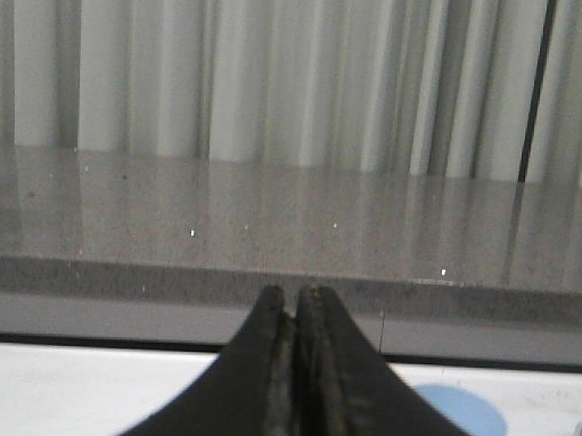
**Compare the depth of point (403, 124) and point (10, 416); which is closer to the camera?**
Point (10, 416)

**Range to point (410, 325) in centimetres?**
About 61.1 cm

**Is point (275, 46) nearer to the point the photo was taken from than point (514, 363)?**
No

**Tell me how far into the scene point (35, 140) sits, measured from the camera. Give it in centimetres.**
About 116.5 cm

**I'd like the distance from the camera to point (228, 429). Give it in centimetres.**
About 6.7 cm

